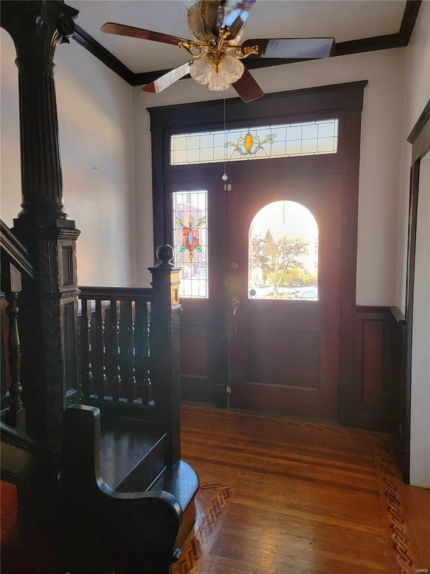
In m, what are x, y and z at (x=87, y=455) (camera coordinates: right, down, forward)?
(-0.52, 0.69, 1.49)

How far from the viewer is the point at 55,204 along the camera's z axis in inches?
58.9

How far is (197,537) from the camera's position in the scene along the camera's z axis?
2023 millimetres

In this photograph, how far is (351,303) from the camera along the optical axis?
330cm

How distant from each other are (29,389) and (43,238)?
608 millimetres

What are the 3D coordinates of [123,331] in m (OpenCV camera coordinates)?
(-0.58, 0.28, 2.33)

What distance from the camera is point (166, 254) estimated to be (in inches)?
83.0

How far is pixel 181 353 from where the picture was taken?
12.6ft

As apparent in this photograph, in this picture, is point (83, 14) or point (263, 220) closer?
point (83, 14)

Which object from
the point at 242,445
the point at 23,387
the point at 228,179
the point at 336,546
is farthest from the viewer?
the point at 228,179

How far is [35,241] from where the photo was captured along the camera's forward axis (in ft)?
4.71

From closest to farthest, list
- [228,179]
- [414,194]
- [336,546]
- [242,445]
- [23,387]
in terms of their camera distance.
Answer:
[23,387]
[336,546]
[414,194]
[242,445]
[228,179]

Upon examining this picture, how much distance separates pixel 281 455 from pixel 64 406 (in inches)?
76.3

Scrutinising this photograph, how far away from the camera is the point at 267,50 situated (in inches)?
77.3

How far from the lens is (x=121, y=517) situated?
1521 mm

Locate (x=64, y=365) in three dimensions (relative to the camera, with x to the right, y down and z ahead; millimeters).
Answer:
(-622, 324, 1503)

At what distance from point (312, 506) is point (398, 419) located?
1054 millimetres

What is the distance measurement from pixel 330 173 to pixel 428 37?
47.7 inches

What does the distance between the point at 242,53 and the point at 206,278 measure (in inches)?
85.1

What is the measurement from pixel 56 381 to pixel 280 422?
8.14ft

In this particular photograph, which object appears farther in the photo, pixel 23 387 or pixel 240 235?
pixel 240 235

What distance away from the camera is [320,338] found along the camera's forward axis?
11.2 feet

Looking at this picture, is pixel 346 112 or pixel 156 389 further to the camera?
pixel 346 112
